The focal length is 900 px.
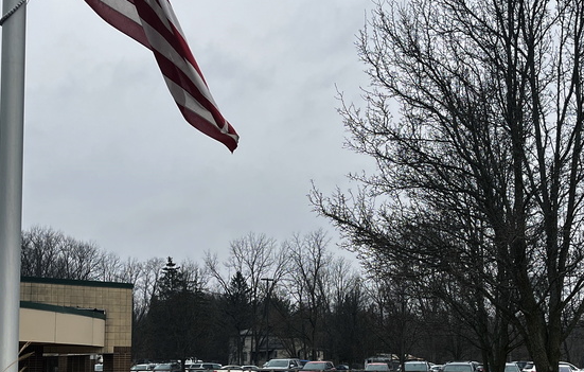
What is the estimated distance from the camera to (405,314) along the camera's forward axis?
38391 mm

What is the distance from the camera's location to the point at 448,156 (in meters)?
14.4

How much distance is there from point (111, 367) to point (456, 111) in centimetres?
1875

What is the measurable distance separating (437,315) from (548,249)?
1486 cm

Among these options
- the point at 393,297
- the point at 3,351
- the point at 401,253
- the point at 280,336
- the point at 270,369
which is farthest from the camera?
the point at 280,336

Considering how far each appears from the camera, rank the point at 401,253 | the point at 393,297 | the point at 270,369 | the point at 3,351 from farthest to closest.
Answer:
the point at 270,369, the point at 393,297, the point at 401,253, the point at 3,351

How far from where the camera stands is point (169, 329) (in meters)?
60.7

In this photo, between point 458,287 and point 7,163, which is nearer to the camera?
point 7,163

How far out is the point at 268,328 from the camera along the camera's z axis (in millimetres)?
72158

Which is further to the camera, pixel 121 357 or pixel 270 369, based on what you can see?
pixel 270 369

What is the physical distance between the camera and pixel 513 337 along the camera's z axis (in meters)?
23.3

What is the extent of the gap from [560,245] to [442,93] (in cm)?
325

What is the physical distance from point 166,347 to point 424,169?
173ft

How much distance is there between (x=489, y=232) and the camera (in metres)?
14.5

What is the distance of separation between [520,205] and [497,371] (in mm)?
5399

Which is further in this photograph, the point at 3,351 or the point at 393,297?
the point at 393,297

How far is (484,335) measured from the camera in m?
18.5

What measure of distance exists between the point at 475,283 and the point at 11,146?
9985 millimetres

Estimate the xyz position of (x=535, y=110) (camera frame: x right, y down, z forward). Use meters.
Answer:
(3.90, -1.20, 14.38)

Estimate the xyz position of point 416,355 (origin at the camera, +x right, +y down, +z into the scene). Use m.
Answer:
(8.65, 11.82, 62.06)

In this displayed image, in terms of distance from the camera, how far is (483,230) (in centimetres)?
1414

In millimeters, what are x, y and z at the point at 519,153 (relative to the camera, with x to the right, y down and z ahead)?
(3597, -517, 14153)

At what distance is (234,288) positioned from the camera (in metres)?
73.6
